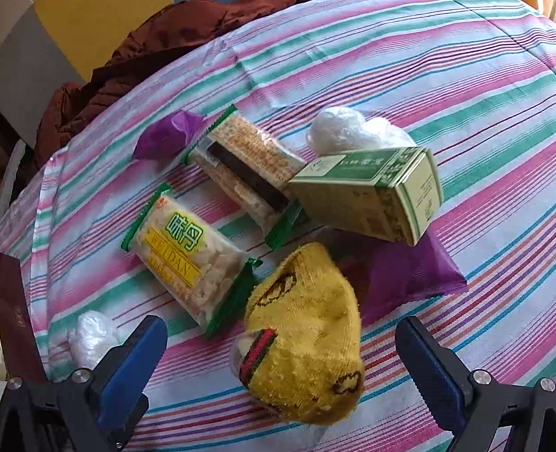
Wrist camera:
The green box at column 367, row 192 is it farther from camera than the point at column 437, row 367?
yes
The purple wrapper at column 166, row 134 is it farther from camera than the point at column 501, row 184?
yes
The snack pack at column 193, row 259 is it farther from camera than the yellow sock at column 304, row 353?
yes
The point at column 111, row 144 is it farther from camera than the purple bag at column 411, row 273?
yes
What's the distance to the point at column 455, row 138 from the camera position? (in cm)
around 16.0cm
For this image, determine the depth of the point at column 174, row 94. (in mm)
around 273mm
